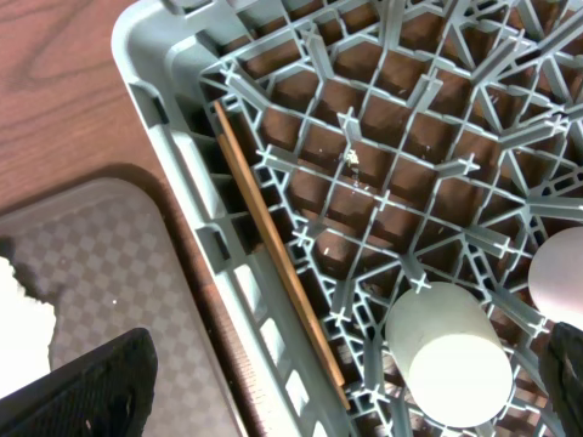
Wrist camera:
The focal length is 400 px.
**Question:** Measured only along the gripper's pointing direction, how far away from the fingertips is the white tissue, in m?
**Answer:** 0.193 meters

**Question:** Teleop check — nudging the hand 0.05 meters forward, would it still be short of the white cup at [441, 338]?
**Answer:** yes

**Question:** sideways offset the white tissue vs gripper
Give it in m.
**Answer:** 0.291 meters to the left

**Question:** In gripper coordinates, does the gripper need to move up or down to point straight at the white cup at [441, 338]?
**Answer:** down

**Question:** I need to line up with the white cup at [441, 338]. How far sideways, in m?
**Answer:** 0.055 meters to the right

